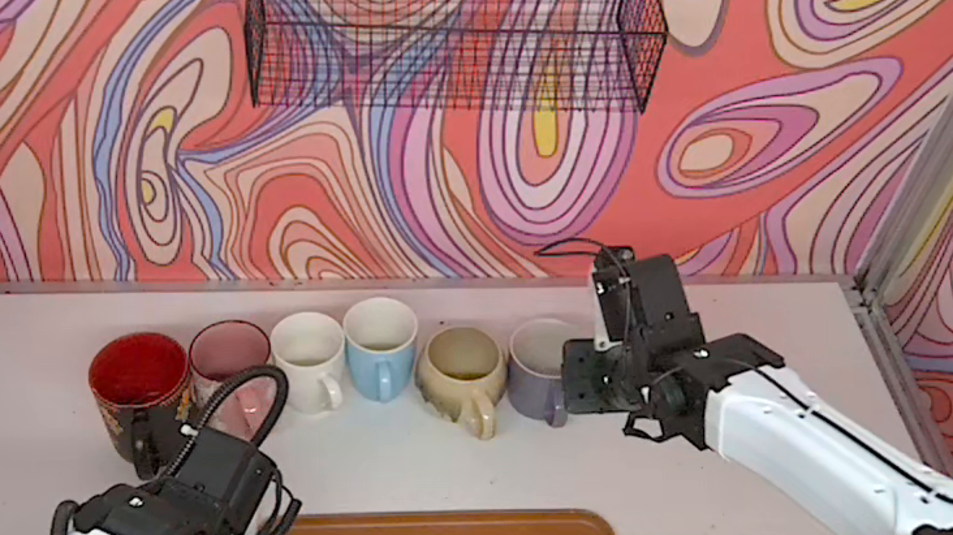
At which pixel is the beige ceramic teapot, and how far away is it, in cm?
(462, 362), 111.0 cm
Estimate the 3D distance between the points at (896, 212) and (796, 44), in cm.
30.0
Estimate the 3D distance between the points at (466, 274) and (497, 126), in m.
0.225
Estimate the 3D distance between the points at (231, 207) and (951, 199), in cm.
85.7
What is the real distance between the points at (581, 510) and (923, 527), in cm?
51.2
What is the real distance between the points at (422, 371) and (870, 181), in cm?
61.1
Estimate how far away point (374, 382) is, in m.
1.026
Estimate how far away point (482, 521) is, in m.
1.013
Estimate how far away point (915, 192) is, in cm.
114.7
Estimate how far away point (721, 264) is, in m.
1.263
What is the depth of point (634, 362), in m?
0.754
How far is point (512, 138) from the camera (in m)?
1.115
